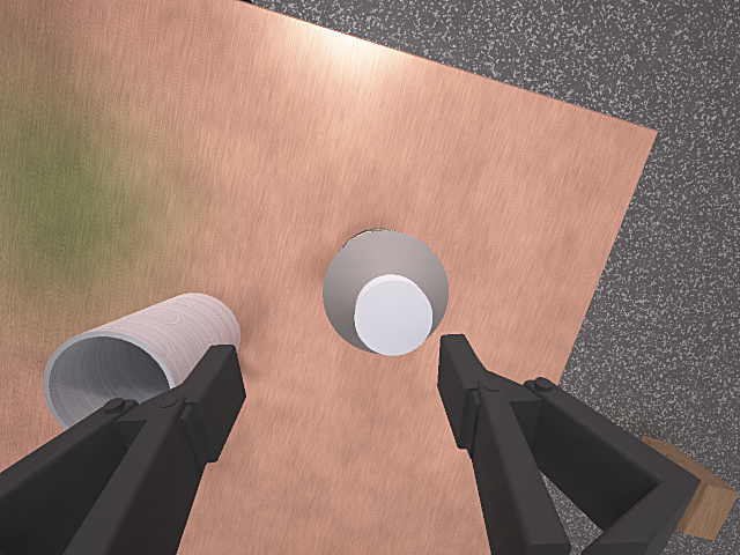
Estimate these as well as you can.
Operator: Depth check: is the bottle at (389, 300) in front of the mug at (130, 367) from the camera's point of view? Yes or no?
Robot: Yes
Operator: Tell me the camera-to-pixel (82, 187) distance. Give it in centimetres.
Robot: Around 23.7 centimetres
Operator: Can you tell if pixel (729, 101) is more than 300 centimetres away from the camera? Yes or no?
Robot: No
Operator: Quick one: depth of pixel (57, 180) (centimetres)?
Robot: Around 23.6 centimetres
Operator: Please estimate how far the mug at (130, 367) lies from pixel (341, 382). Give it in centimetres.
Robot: Around 15.6 centimetres
